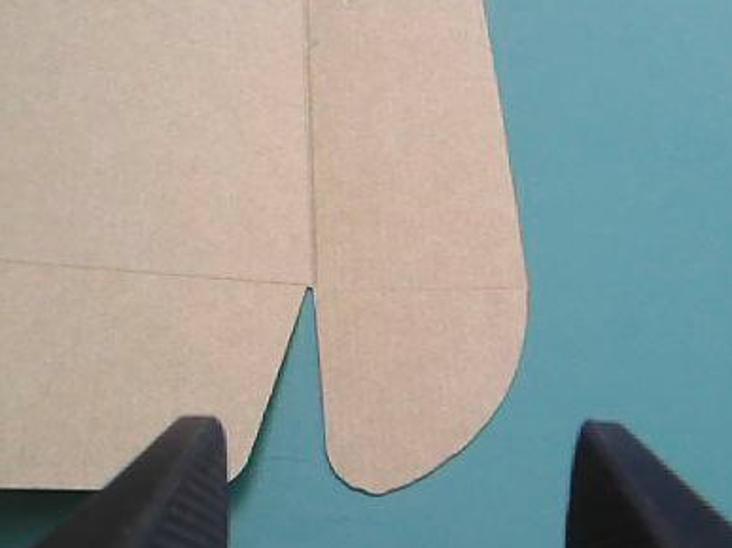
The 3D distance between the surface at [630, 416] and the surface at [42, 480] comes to 9.3 inches.
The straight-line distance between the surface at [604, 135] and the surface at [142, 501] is 16.5 inches.
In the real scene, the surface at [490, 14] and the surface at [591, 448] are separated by 17.2 inches, point to point.
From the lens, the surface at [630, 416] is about 15.8 inches away.
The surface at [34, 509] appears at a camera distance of 14.4 inches.
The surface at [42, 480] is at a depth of 13.3 inches.
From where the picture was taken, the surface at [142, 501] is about 3.8 inches away.
